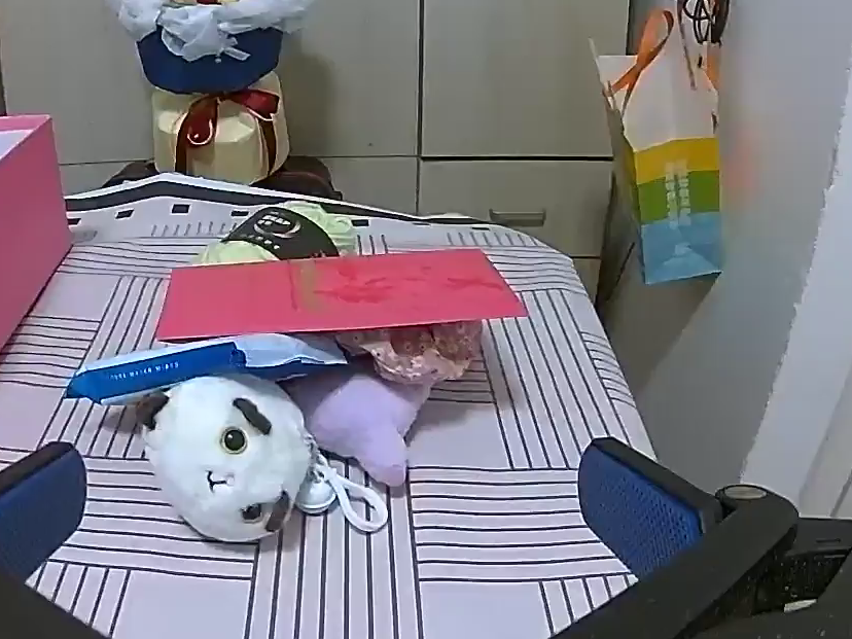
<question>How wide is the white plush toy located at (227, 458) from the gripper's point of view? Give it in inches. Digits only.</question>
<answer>2.7</answer>
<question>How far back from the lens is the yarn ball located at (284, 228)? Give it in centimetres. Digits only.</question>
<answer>45.7</answer>
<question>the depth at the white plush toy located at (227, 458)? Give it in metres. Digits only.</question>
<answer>0.303</answer>
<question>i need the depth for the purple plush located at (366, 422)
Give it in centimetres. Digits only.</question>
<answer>36.6</answer>
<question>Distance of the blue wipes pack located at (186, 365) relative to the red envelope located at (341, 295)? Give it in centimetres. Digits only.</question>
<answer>9.3</answer>
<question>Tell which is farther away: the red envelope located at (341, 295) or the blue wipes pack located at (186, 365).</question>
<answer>red envelope</answer>
